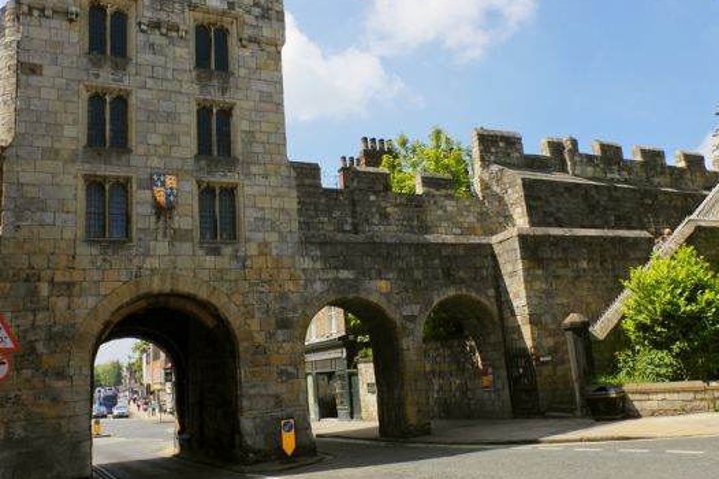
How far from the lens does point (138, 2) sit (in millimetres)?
16251

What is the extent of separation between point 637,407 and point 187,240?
11825mm

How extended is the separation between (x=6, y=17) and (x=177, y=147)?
25.5 ft

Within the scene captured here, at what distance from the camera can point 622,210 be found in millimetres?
23985

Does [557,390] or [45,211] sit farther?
[557,390]

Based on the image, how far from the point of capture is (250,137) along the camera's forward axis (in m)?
16.9

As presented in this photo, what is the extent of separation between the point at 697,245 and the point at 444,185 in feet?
27.1

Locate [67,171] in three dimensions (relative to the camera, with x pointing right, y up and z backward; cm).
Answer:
(-681, 158, -1483)

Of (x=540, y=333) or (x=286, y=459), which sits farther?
(x=540, y=333)

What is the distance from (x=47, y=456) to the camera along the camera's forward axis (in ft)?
44.0

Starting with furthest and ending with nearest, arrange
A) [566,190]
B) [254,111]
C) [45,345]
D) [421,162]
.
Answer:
[421,162] → [566,190] → [254,111] → [45,345]

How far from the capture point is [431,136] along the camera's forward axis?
35.4 m

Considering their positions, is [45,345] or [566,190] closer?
[45,345]

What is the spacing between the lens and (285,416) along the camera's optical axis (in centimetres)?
1573

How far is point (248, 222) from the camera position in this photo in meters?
16.3

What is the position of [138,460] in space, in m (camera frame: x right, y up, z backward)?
(-7.10, -7.09, -20.73)

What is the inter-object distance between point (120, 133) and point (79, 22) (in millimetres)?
2887

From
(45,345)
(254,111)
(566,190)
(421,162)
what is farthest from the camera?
(421,162)

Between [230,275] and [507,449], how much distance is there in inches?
299

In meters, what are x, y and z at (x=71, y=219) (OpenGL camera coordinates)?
(-6.61, 0.46, -14.65)

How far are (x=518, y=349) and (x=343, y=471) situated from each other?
789 cm

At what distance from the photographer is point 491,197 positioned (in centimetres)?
2233

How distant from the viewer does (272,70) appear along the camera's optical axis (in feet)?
57.6
